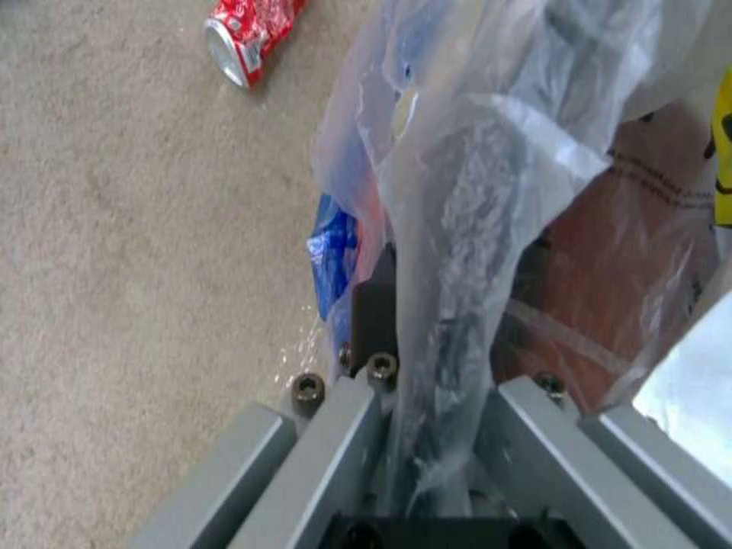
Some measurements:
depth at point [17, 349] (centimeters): 32.7
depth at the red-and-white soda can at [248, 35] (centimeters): 32.8
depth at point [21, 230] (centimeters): 32.6
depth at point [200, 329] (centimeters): 36.7
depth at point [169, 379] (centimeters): 36.0
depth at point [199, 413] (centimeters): 36.8
